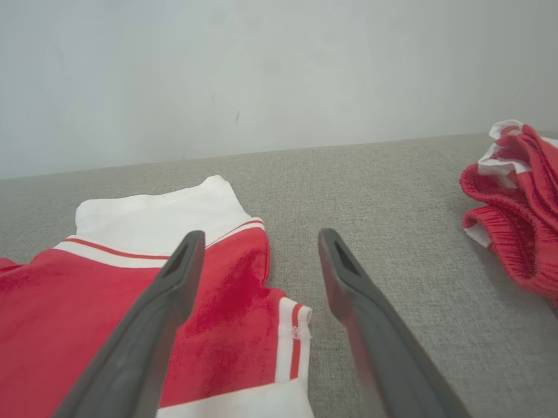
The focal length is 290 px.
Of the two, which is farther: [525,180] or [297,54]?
[297,54]

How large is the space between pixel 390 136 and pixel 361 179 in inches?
10.16

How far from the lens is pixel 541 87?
386 mm

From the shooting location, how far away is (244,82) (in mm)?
441

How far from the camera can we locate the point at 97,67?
0.446 m

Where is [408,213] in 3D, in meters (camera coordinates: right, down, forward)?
(0.092, 0.004, 0.206)

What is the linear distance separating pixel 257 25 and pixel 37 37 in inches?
14.02

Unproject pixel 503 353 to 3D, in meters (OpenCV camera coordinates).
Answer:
(0.100, 0.065, 0.126)

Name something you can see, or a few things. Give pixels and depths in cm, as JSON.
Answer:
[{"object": "bare white wall", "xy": [248, 70], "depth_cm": 42.8}]

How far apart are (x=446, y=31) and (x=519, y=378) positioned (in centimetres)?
40.6

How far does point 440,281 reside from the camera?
158 millimetres

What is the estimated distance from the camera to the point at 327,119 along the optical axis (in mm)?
464

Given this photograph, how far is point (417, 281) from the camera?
16.0cm

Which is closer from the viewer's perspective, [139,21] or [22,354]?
[22,354]

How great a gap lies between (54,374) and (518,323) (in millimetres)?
221

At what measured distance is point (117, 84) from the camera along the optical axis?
0.462 m

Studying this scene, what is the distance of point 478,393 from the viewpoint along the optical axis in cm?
11.5

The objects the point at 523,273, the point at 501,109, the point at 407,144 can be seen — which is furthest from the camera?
the point at 501,109
